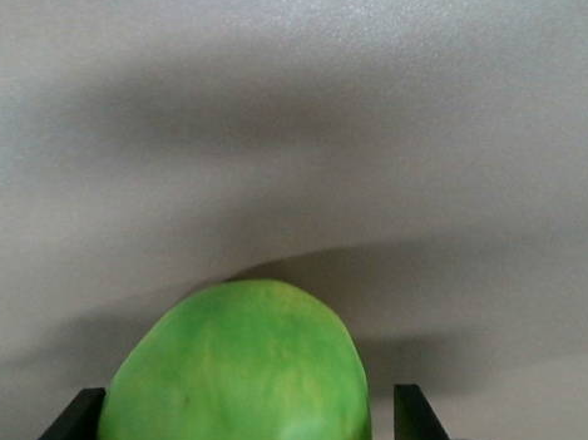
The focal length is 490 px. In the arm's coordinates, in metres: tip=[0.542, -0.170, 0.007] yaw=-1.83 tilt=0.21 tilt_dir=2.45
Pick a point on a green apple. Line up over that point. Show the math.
Green apple: pixel (235, 416)
Going straight down, the gripper lands at: (257, 367)
Gap right in the image ≈ 0.003 m
Gap up in the image ≈ 0.026 m (as if seen from straight overhead; perspective puts the point's pixel below the landing spot)
Image right, in the arm's axes = (cos(yaw), sin(yaw)) = (cos(-1.83), sin(-1.83)) = (-0.256, -0.967)
Image up, in the arm's axes = (-sin(yaw), cos(yaw)) = (0.967, -0.256)
Move = gap right × image right + gap up × image up = 0.003 × (-0.256, -0.967) + 0.026 × (0.967, -0.256) = (0.024, -0.010) m
Goal = tip + move = (0.542, -0.170) + (0.024, -0.010) = (0.566, -0.180) m
Length of the move = √(0.024² + (-0.010)²) = 0.026 m
Lined up before the move (within 0.02 m)? 0.026 ≥ 0.02, so no
